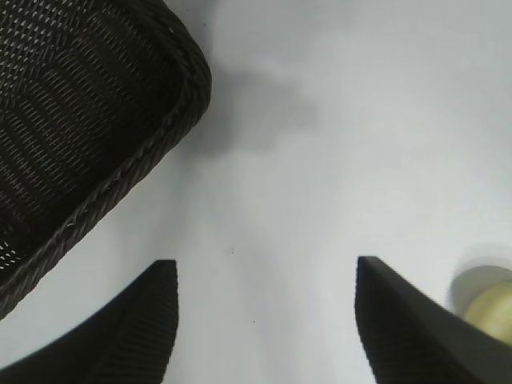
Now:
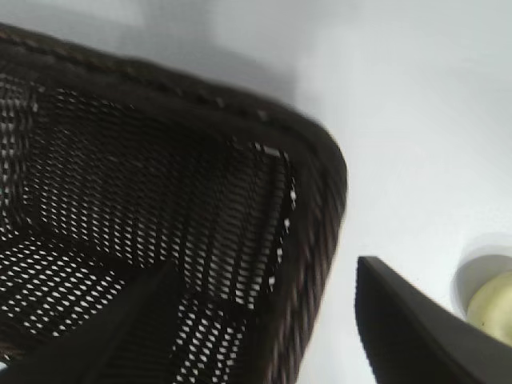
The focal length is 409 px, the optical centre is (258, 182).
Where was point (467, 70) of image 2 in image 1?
[462, 92]
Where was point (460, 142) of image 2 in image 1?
[455, 158]
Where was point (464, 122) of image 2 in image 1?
[459, 139]
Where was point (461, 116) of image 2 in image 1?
[456, 134]
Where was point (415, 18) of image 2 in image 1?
[414, 43]
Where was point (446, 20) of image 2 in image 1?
[442, 46]
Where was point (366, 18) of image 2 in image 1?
[368, 43]
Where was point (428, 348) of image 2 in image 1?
on the gripper
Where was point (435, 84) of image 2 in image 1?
[432, 104]
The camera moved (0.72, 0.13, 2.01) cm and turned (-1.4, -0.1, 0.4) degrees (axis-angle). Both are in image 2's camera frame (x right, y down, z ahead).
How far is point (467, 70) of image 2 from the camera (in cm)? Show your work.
Same point in image 1: (462, 92)
Lens distortion: small
Without the rotation = (462, 92) rotated by (1.4, 0.1, -0.4) degrees = (463, 80)
Disparity in y = 80 - 70 = 10 px
Pixels from centre = 80 - 182 = -102 px
Depth = (focal length · move down - pixels from centre · move ahead) / disparity = (409 · 0.13 - (-102) · 2.01) / 10 = (53.17 - (-205.02)) / 10 = 258.19 / 10 = 25.8 cm
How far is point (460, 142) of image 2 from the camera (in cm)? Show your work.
Same point in image 1: (455, 158)
Lens distortion: small
Without the rotation = (455, 158) rotated by (1.4, 0.1, -0.4) degrees = (456, 147)
Disparity in y = 147 - 142 = 5 px, too small to triangulate
Estimated depth ≈ 27.0 cm
